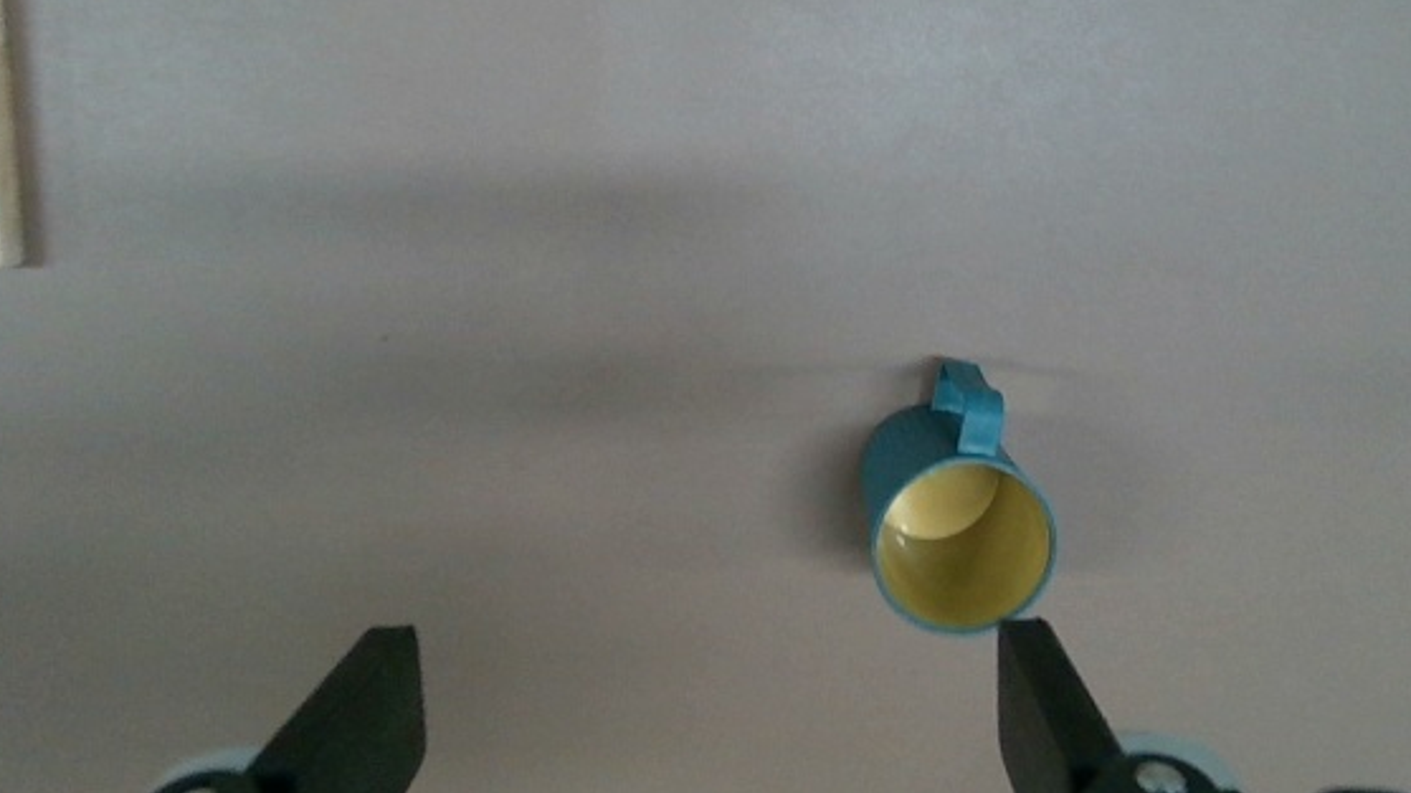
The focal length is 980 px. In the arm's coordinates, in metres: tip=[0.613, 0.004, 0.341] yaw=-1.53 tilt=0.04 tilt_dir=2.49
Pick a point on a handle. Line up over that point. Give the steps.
Handle: pixel (961, 396)
Going straight down, the gripper lands at: (768, 293)
Error right in the picture ≈ 0.086 m
Error up in the picture ≈ -0.035 m
Picture right, in the arm's axes = (cos(yaw), sin(yaw)) = (cos(-1.53), sin(-1.53)) = (0.041, -0.999)
Picture up, in the arm's axes = (-sin(yaw), cos(yaw)) = (0.999, 0.041)
Move = error right · picture right + error up · picture up = 0.086 · (0.041, -0.999) + (-0.035) · (0.999, 0.041) = (-0.031, -0.087) m
Target = tip + move = (0.613, 0.004) + (-0.031, -0.087) = (0.582, -0.083) m
Distance to move = √((-0.031)² + (-0.087)²) = 0.092 m
Lined up before the move (within 0.02 m)? 0.092 ≥ 0.02, so no
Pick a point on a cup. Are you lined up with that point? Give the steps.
Cup: pixel (961, 525)
Going straight down, the gripper lands at: (768, 293)
Error right in the picture ≈ 0.099 m
Error up in the picture ≈ -0.123 m
Picture right, in the arm's axes = (cos(yaw), sin(yaw)) = (cos(-1.53), sin(-1.53)) = (0.041, -0.999)
Picture up, in the arm's axes = (-sin(yaw), cos(yaw)) = (0.999, 0.041)
Move = error right · picture right + error up · picture up = 0.099 · (0.041, -0.999) + (-0.123) · (0.999, 0.041) = (-0.119, -0.104) m
Target = tip + move = (0.613, 0.004) + (-0.119, -0.104) = (0.494, -0.100) m
Distance to move = √((-0.119)² + (-0.104)²) = 0.158 m
Lined up (within 0.02 m)? 0.158 ≥ 0.02, so no
